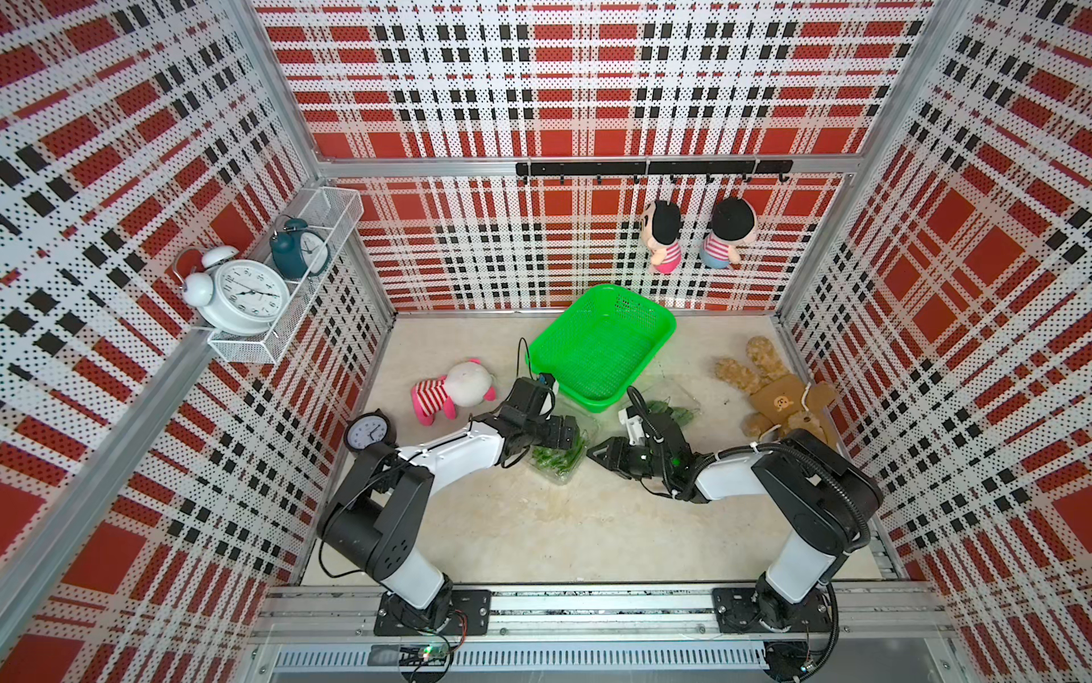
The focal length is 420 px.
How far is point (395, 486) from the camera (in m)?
0.503
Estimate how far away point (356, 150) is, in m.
0.902
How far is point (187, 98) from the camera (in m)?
0.624
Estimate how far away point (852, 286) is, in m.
0.984
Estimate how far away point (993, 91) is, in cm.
65.5
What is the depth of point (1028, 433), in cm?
60.9
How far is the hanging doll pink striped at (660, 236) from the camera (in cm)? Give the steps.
Physical span ≈ 17.1 cm
Endpoints: (659, 199), (662, 273)
Apparent span = √((662 - 659)² + (273 - 199)²) = 74 px
Depth = focal length · physical span / apparent span = 420 · 17.1 / 74 = 97.1 cm
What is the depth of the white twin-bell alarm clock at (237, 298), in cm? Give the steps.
Physical span ≈ 12.2 cm
Endpoints: (220, 333), (254, 262)
Apparent span = √((254 - 220)² + (333 - 262)²) = 79 px
Depth = focal length · physical span / apparent span = 420 · 12.2 / 79 = 64.9 cm
